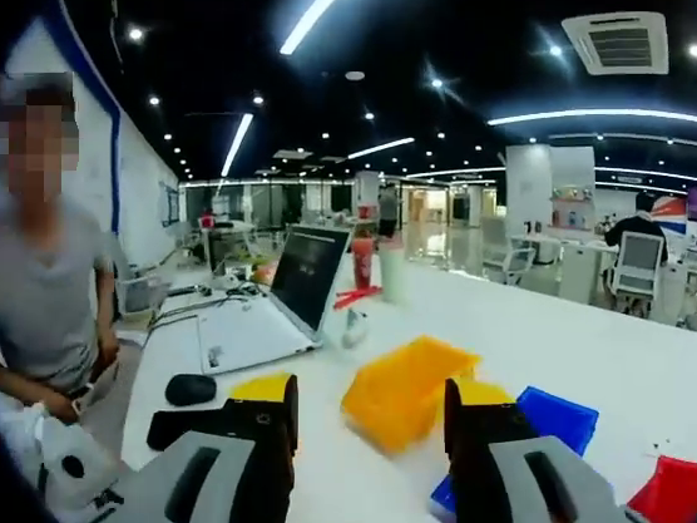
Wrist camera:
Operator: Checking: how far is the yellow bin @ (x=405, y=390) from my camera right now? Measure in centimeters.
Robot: It's roughly 30 cm from the lens.
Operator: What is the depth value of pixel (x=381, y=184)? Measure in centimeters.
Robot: I'd say 490 cm.
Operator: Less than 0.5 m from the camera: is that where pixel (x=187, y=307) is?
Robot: no
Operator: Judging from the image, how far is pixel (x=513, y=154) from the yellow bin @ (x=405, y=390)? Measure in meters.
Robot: Roughly 5.26 m.
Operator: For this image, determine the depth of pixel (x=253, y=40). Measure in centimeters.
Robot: 182 cm or so.
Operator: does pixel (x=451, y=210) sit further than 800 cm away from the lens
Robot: no
